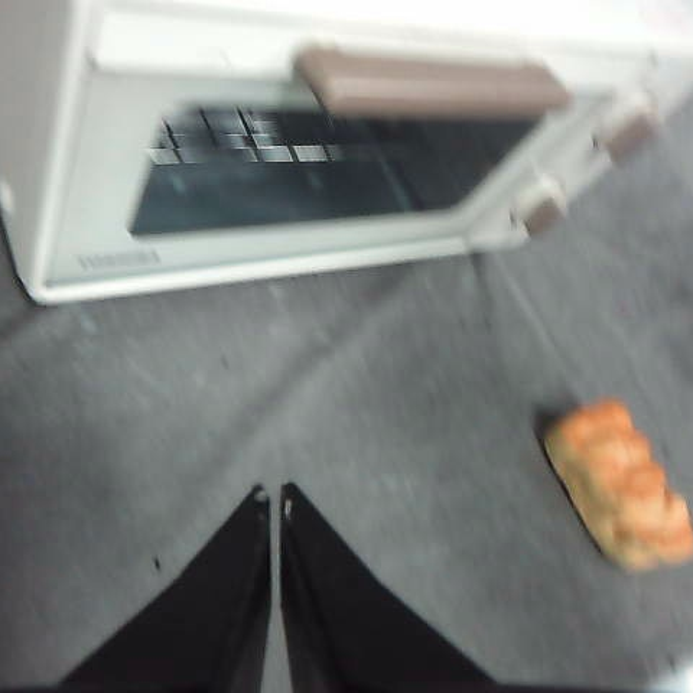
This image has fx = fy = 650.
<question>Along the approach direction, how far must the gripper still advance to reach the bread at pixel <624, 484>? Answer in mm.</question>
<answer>233 mm</answer>
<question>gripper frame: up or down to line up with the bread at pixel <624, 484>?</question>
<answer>Down</answer>
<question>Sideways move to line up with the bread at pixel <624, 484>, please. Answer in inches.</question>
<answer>Right 8.4 in</answer>
